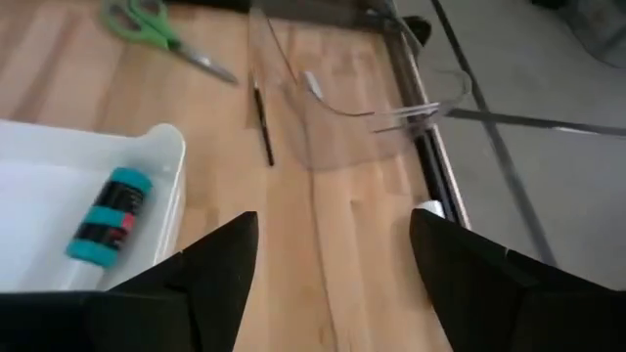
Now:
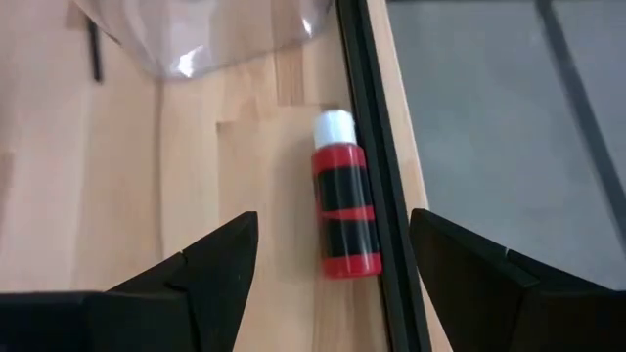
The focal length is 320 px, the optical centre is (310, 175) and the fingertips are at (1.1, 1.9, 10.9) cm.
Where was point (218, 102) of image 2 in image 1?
[349, 187]
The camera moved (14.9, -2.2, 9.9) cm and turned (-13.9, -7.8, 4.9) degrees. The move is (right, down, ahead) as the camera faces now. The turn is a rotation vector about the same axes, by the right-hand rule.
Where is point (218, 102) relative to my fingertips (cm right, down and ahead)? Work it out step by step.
Same point in image 1: (349, 187)
Lens distortion: small
Without the rotation = (349, 187) rotated by (13.9, 7.8, -4.9) degrees = (393, 102)
Disparity in x = 393 − 218 = 175 px
Pixels from centre = 393 − 310 = 83 px
Depth = (focal length × move right − pixels from centre × move ahead) ÷ disparity = (320 × 14.9 − 83 × 9.9) ÷ 175 = (4768 − 821.7) ÷ 175 = 3946.3 ÷ 175 = 22.6 cm
Right of the camera = (x − centre x) × depth ÷ focal length = (218 − 310) × 22.6 ÷ 320 = -6.5 cm
Down from the camera = (y − centre y) × depth ÷ focal length = (102 − 175) × 22.6 ÷ 320 = -5.2 cm
Offset = (right, down, depth) − fingertips = (-6.5, -5.2, 22.6) − (1.1, 1.9, 10.9) = (-7.6, -7.1, 11.7) cm
If I closed now, would that point be between the fingertips? no
